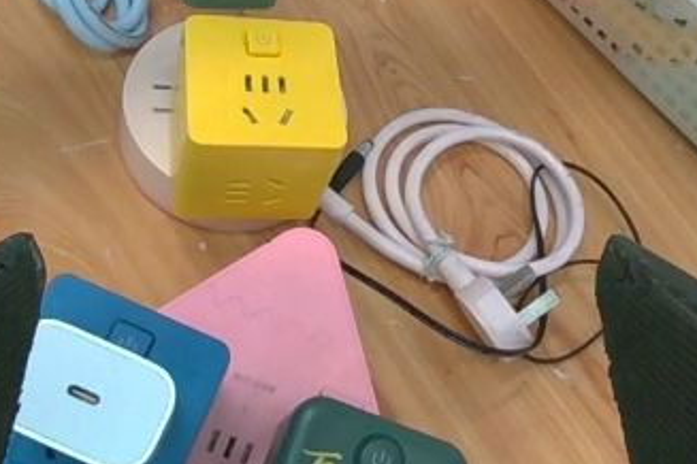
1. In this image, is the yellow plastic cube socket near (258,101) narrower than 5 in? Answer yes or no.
Yes.
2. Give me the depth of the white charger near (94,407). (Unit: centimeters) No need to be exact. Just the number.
22
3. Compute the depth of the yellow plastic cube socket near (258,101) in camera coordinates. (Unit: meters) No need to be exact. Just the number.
0.34
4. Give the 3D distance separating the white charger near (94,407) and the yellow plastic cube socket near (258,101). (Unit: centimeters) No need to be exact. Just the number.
14
